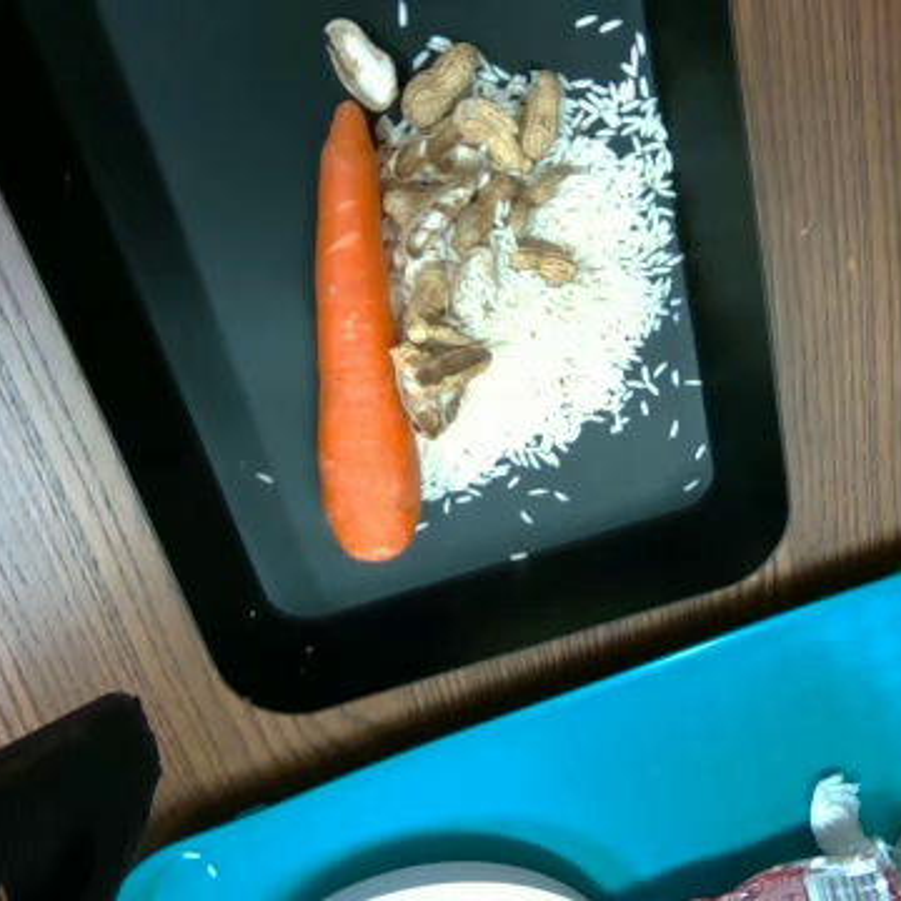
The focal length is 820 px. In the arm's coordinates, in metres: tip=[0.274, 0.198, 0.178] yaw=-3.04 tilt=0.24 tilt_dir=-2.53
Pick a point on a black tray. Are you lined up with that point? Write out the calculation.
Black tray: at (158, 216)
Where the gripper would land: (427, 391)
Gap right in the image ≈ -0.074 m
Gap up in the image ≈ 0.049 m
Image right, in the arm's axes = (cos(yaw), sin(yaw)) = (cos(-3.04), sin(-3.04)) = (-0.995, -0.101)
Image up, in the arm's axes = (-sin(yaw), cos(yaw)) = (0.101, -0.995)
Move = gap right * image right + gap up * image up = -0.074 * (-0.995, -0.101) + 0.049 * (0.101, -0.995) = (0.079, -0.041) m
Target = tip + move = (0.274, 0.198) + (0.079, -0.041) = (0.353, 0.157) m
Length of the move = sqrt(0.079^2 + (-0.041)^2) = 0.089 m
Lined up (within 0.02 m)? 0.089 >= 0.02, so no
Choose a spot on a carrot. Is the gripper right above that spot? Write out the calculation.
Carrot: at (366, 434)
Where the gripper would land: (427, 391)
Gap right in the image ≈ -0.018 m
Gap up in the image ≈ -0.012 m
Image right, in the arm's axes = (cos(yaw), sin(yaw)) = (cos(-3.04), sin(-3.04)) = (-0.995, -0.101)
Image up, in the arm's axes = (-sin(yaw), cos(yaw)) = (0.101, -0.995)
Move = gap right * image right + gap up * image up = -0.018 * (-0.995, -0.101) + (-0.012) * (0.101, -0.995) = (0.017, 0.014) m
Target = tip + move = (0.274, 0.198) + (0.017, 0.014) = (0.291, 0.212) m
Length of the move = sqrt(0.017^2 + 0.014^2) = 0.022 m
Lined up (within 0.02 m)? 0.022 >= 0.02, so no
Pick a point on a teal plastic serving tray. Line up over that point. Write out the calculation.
Teal plastic serving tray: at (631, 789)
Where the gripper would land: (427, 391)
Gap right in the image ≈ 0.082 m
Gap up in the image ≈ -0.186 m
Image right, in the arm's axes = (cos(yaw), sin(yaw)) = (cos(-3.04), sin(-3.04)) = (-0.995, -0.101)
Image up, in the arm's axes = (-sin(yaw), cos(yaw)) = (0.101, -0.995)
Move = gap right * image right + gap up * image up = 0.082 * (-0.995, -0.101) + (-0.186) * (0.101, -0.995) = (-0.100, 0.177) m
Target = tip + move = (0.274, 0.198) + (-0.100, 0.177) = (0.174, 0.375) m
Length of the move = sqrt((-0.100)^2 + 0.177^2) = 0.203 m
Lined up to begin with (within 0.02 m)? 0.203 >= 0.02, so no
